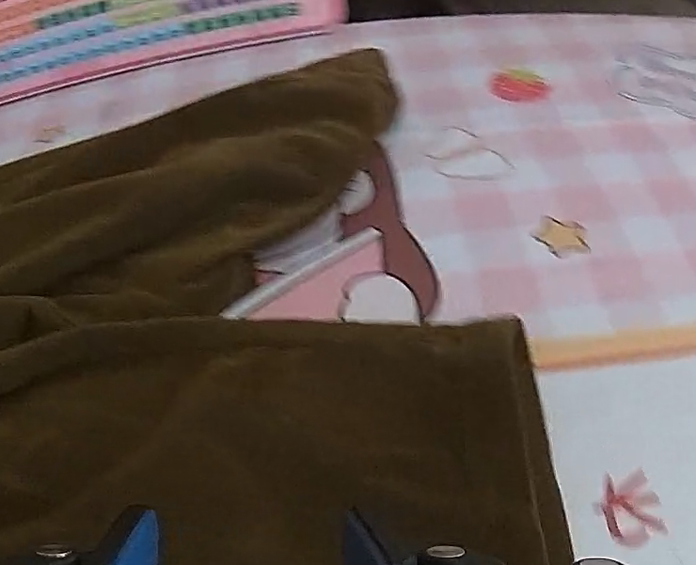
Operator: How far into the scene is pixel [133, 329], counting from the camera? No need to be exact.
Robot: Around 0.28 m.
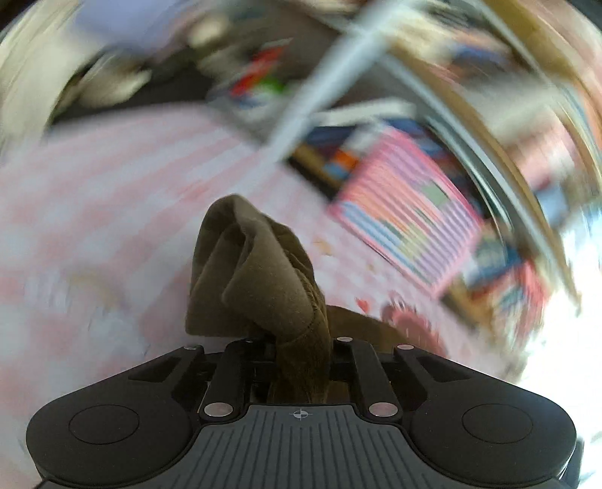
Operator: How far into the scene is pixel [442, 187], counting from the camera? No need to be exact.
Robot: Around 0.51 m.
